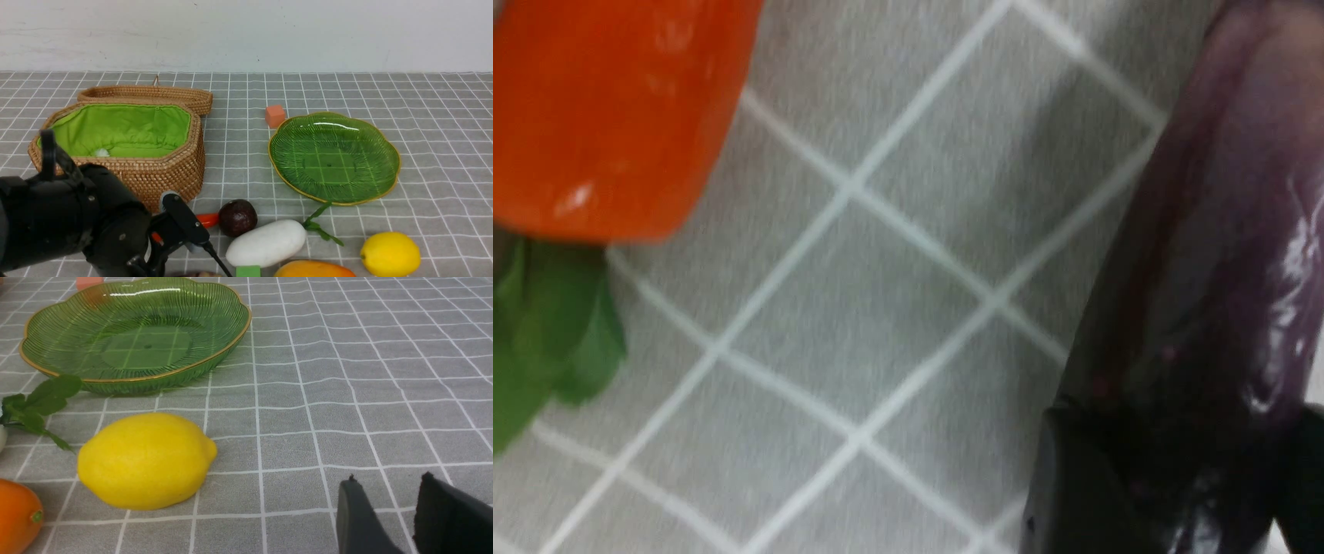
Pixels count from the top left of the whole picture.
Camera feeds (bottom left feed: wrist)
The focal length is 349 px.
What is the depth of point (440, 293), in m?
0.504
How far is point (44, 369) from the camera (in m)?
0.325
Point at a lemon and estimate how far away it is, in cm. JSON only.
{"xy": [146, 460], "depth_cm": 21.6}
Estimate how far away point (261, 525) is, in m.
0.237
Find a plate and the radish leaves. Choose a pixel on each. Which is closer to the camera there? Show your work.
Plate: at (135, 342), depth ~ 42.6 cm
Radish leaves: at (38, 403), depth ~ 30.3 cm
Compare the depths: 30.3 < 42.6
Answer: radish leaves
